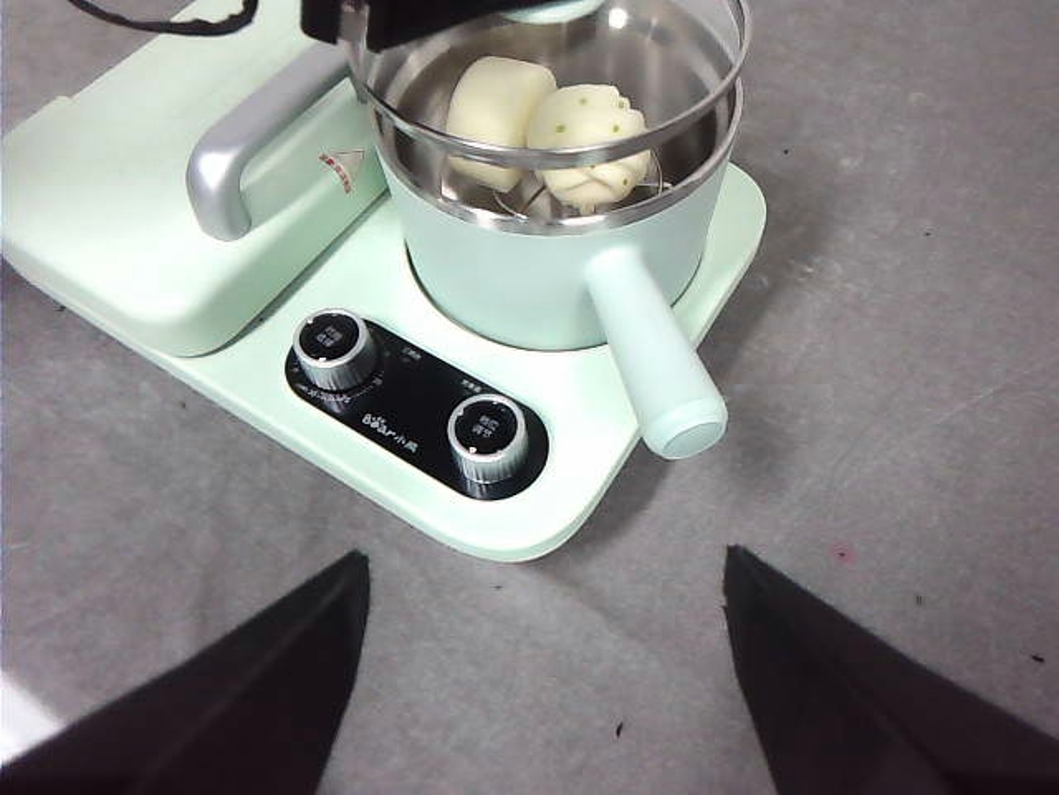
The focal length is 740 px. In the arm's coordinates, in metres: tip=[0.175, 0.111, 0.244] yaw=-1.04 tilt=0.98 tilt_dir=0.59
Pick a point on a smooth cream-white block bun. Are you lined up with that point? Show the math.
Smooth cream-white block bun: at (498, 95)
Where the gripper would land if lowered straight down: (582, 778)
Offset right in the image ≈ -0.028 m
Offset up in the image ≈ 0.254 m
Image right, in the arm's axes = (cos(yaw), sin(yaw)) = (cos(-1.04), sin(-1.04)) = (0.506, -0.862)
Image up, in the arm's axes = (-sin(yaw), cos(yaw)) = (0.862, 0.506)
Move = offset right × image right + offset up × image up = -0.028 × (0.506, -0.862) + 0.254 × (0.862, 0.506) = (0.205, 0.153) m
Goal = tip + move = (0.175, 0.111) + (0.205, 0.153) = (0.380, 0.264) m
Length of the move = √(0.205² + 0.153²) = 0.256 m
Lined up (within 0.02 m)? 0.256 ≥ 0.02, so no
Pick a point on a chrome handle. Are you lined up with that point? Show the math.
Chrome handle: at (222, 153)
Where the gripper would land if lowered straight down: (582, 778)
Offset right in the image ≈ -0.146 m
Offset up in the image ≈ 0.221 m
Image right, in the arm's axes = (cos(yaw), sin(yaw)) = (cos(-1.04), sin(-1.04)) = (0.506, -0.862)
Image up, in the arm's axes = (-sin(yaw), cos(yaw)) = (0.862, 0.506)
Move = offset right × image right + offset up × image up = -0.146 × (0.506, -0.862) + 0.221 × (0.862, 0.506) = (0.117, 0.238) m
Goal = tip + move = (0.175, 0.111) + (0.117, 0.238) = (0.292, 0.349) m
Length of the move = √(0.117² + 0.238²) = 0.265 m
Lined up (within 0.02 m)? 0.265 ≥ 0.02, so no
